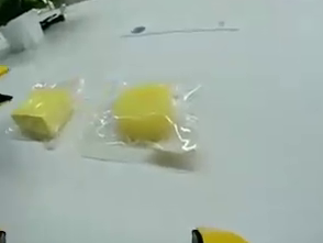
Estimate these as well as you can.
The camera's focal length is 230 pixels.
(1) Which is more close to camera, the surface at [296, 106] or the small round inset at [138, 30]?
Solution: The surface at [296, 106]
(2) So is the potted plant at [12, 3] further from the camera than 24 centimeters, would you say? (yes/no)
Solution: Yes
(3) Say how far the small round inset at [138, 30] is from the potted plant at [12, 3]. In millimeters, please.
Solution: Around 438 millimeters
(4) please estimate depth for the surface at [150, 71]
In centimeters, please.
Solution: Around 41.5 centimeters
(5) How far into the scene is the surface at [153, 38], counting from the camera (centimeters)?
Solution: Around 52.3 centimeters
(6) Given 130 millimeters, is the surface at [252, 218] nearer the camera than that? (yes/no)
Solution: No
